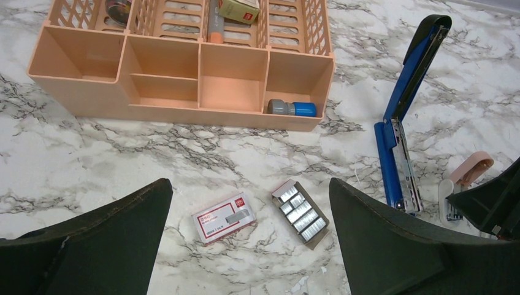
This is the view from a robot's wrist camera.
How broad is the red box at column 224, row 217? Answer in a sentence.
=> The red box at column 224, row 217 has a width of 3.7 cm.
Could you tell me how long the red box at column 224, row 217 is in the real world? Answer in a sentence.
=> The length of the red box at column 224, row 217 is about 6.7 cm.
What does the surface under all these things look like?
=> It is a white, marble-patterned surface with grey veins.
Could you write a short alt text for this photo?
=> A gripper's dark fingers reach over a marble-look surface with an organizer and some small office supplies.
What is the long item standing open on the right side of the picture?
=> A blue and black stapler
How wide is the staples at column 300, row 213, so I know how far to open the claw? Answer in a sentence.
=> The true width of the staples at column 300, row 213 is 4.4 cm.
